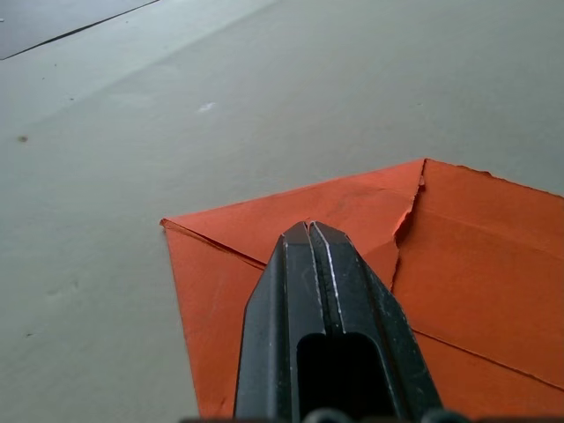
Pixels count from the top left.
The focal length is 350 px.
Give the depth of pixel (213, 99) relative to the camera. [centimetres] About 15 cm.
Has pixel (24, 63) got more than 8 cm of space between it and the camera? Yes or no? Yes.
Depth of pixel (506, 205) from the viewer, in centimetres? About 12 cm.
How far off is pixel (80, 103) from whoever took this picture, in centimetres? About 15 cm.
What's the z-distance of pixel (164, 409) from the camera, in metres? About 0.08 m.
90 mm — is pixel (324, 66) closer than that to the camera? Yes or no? No.
